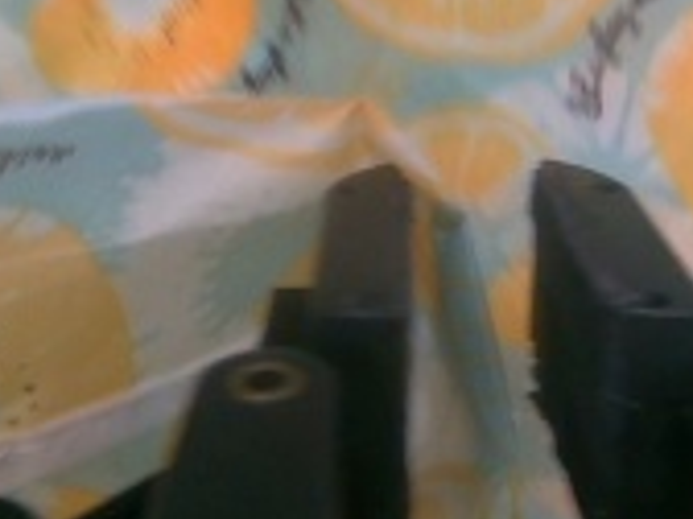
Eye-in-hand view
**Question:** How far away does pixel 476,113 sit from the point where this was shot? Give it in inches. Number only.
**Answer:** 5.7

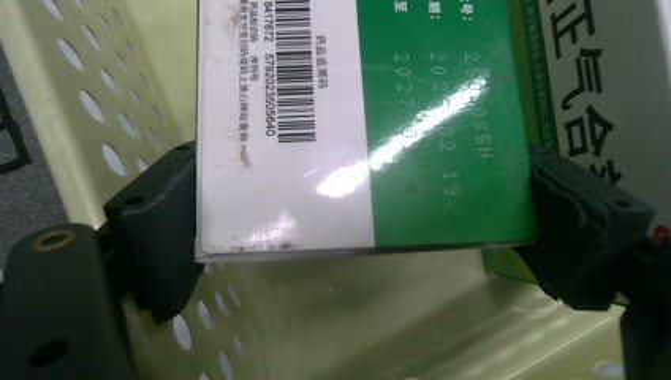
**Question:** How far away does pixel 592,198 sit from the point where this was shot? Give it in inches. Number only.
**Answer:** 2.4

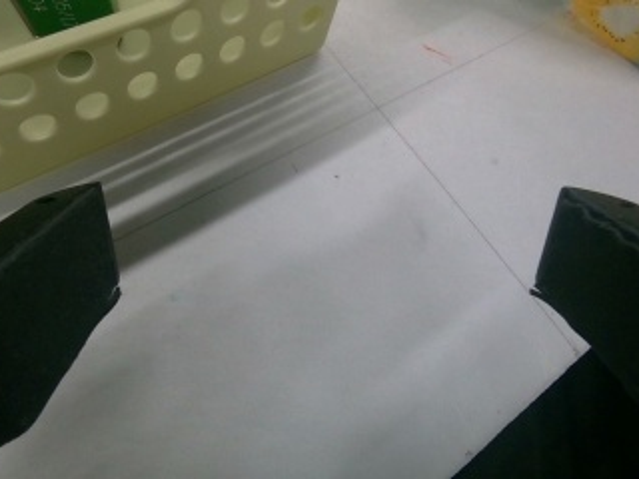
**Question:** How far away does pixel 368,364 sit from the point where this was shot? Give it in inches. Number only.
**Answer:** 5.1

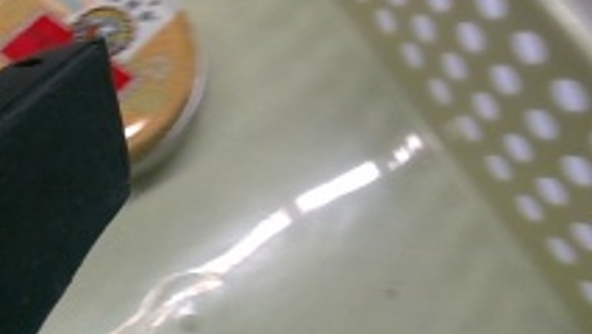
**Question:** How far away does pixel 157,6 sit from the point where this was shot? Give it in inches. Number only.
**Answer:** 7.5

